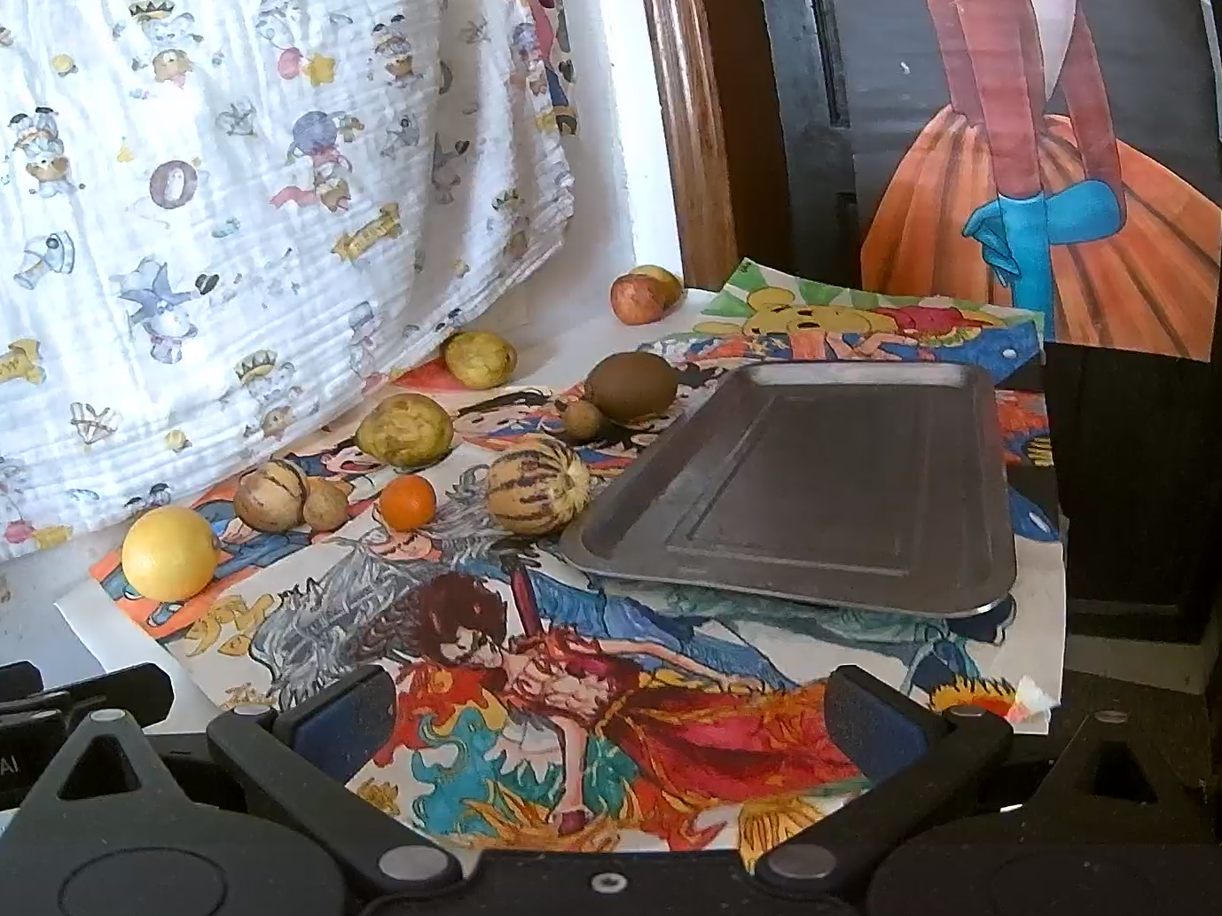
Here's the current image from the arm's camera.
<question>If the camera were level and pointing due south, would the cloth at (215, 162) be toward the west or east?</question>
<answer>east</answer>
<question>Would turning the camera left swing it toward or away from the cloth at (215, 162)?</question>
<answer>toward</answer>
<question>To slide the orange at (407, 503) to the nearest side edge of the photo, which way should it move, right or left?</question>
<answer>left</answer>
